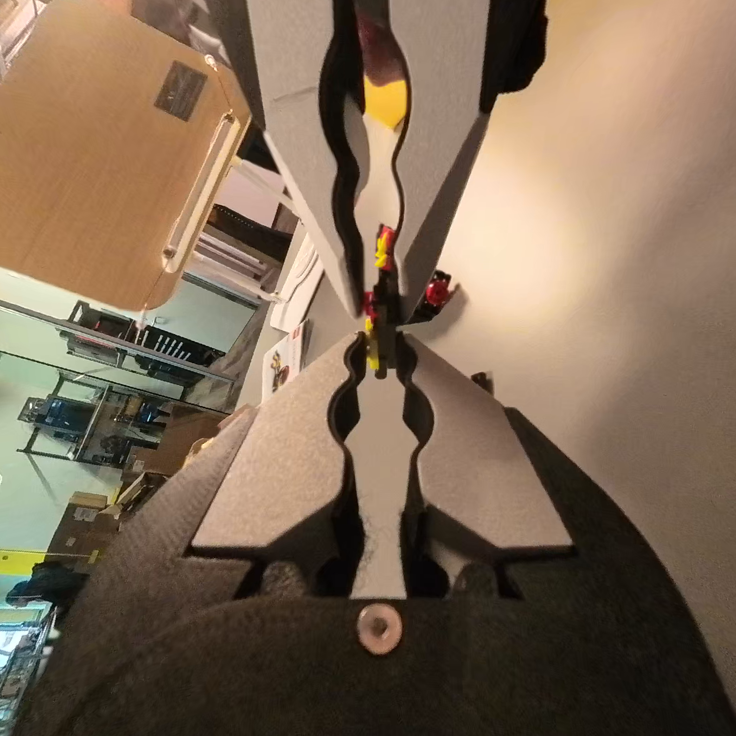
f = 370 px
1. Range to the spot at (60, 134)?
17.5 in.
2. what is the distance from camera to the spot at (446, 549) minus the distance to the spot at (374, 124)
-19.0 in.
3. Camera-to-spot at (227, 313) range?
175.2 in.
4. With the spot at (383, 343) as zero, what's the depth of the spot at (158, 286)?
12.5 in.
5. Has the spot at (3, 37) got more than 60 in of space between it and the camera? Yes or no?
Yes.
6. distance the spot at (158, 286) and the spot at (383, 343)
16.3 in.
